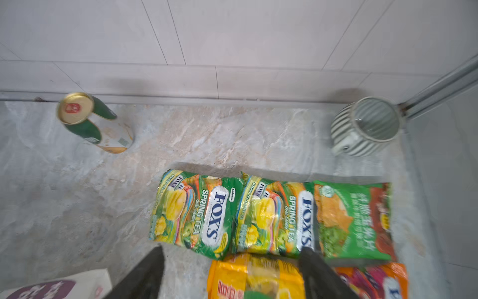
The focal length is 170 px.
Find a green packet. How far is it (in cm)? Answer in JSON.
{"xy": [195, 209], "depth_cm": 29.3}
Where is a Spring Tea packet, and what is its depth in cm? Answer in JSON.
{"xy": [276, 227], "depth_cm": 28.4}
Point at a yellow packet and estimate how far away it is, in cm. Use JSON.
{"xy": [246, 276], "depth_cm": 25.0}
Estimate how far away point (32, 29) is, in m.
0.278
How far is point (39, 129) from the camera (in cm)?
37.7
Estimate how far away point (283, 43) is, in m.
0.283
